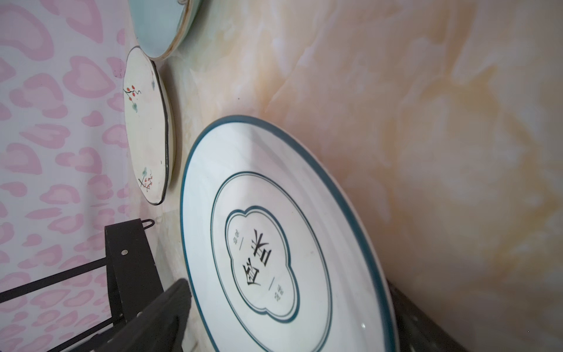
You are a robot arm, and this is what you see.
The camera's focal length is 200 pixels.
Input: Which has the larger distance to the camera, the spot at <344, 336> or the spot at <282, 53>?
Output: the spot at <282, 53>
Input: What's the distance from my viewpoint to the spot at <458, 291>?
Output: ~7.6 centimeters
Input: Depth of the spot at <300, 338> from the viewer?
Output: ~12.5 centimeters
Input: Is the spot at <254, 208> or the spot at <415, 125> the nearer one?
Output: the spot at <415, 125>
Input: I need to know: is the spot at <454, 191> over 10 centimeters from the camera?
Output: no
Input: The spot at <254, 208> and the spot at <282, 53>: distance?
Output: ~9.7 centimeters
